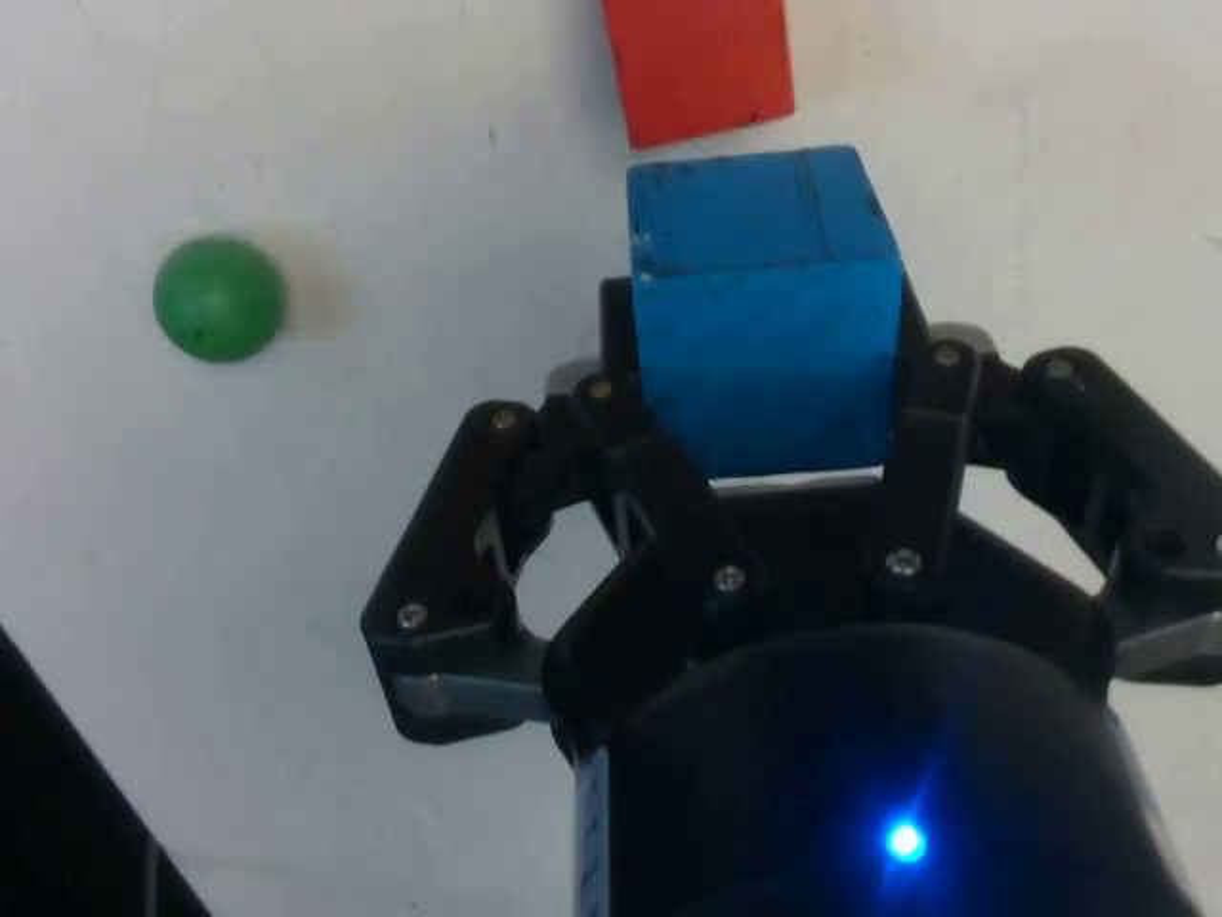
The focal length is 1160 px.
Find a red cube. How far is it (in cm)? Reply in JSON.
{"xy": [699, 65], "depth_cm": 33.2}
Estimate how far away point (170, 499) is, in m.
0.497
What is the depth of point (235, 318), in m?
0.398
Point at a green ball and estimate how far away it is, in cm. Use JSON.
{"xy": [220, 297], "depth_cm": 39.3}
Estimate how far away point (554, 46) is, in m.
0.378
